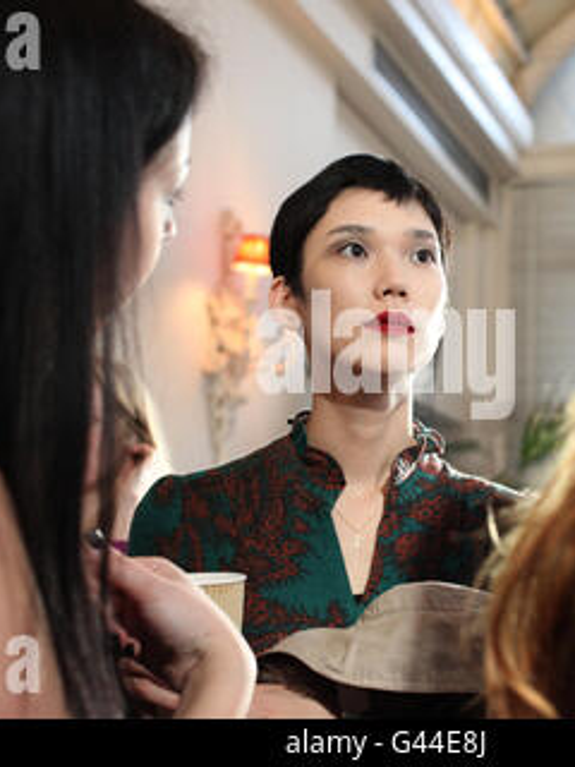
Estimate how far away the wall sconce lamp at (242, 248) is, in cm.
327.9
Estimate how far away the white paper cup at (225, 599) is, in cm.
93.7
